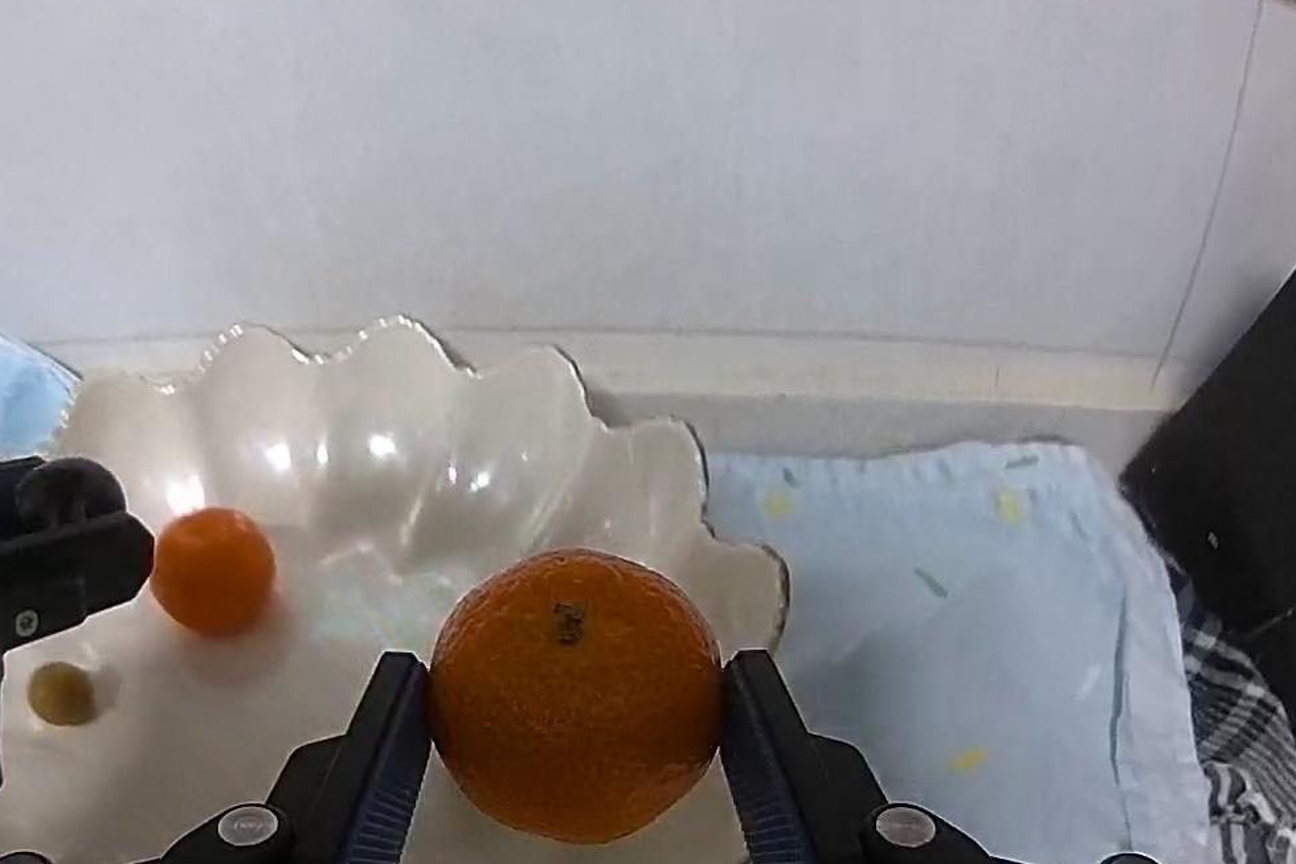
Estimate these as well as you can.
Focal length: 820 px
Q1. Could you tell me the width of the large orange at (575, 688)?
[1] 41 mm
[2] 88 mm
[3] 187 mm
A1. [1]

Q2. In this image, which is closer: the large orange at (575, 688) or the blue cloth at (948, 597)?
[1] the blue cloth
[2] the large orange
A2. [2]

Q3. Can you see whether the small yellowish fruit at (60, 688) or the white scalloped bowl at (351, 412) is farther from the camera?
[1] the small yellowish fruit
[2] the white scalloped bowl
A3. [2]

